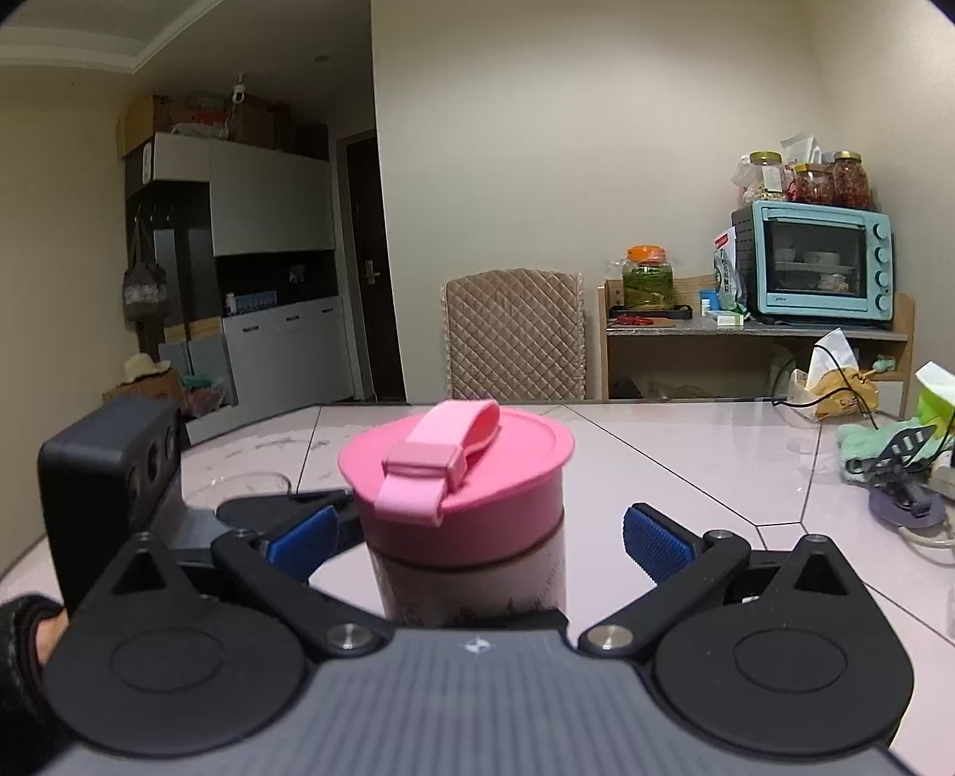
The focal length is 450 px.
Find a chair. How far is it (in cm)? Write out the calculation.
Position in the image: (513, 333)
Edges: (446, 339), (585, 333)
Apparent size = sqrt((585 - 446)^2 + (339 - 333)^2) = 139 px
Physical size ≈ 41.4 cm
Distance = focal length * physical size / apparent size = 450 * 41.4 / 139 = 134.0 cm
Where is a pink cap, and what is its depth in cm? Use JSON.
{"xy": [461, 477], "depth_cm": 13.9}
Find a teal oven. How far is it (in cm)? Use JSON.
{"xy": [817, 268], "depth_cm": 87.9}
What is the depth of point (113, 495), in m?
0.09
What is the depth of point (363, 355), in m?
3.33
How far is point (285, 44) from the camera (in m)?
1.57
